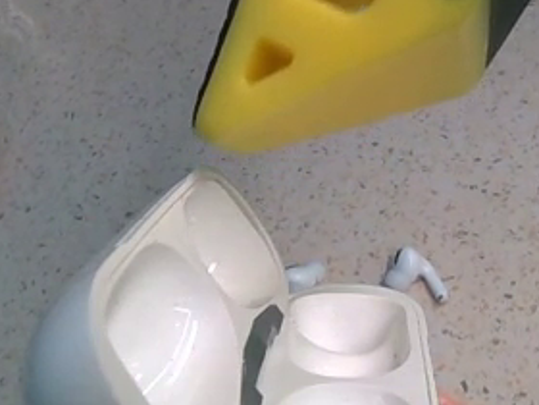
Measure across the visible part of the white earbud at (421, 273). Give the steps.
Physical span: about 2.5 cm
Edge pixels: (390, 265), (442, 279)
Span in the image = sqrt((442 - 390)^2 + (279 - 265)^2) = 54 px
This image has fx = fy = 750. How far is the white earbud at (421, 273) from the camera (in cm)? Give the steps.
Distance from the camera = focal length * physical span / span in the image = 750 * 2.5 / 54 = 34.7 cm
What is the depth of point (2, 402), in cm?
36.9
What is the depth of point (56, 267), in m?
0.412
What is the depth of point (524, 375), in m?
0.324
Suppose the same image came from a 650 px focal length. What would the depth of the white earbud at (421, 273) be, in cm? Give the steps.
Distance from the camera = focal length * physical span / span in the image = 650 * 2.5 / 54 = 30.1 cm
